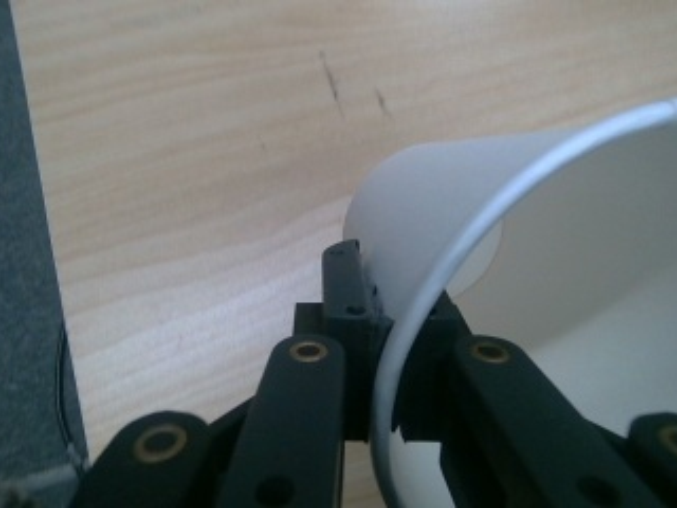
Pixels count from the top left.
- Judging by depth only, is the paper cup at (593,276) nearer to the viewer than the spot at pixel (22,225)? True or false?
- true
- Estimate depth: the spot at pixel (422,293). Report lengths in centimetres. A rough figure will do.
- Around 7 cm.
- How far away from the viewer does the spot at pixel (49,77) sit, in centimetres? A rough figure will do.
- That's 23 cm.
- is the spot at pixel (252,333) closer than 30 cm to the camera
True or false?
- true
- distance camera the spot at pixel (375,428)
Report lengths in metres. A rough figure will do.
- About 0.08 m from the camera.
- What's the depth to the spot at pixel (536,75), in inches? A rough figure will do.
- It's 9 in away.
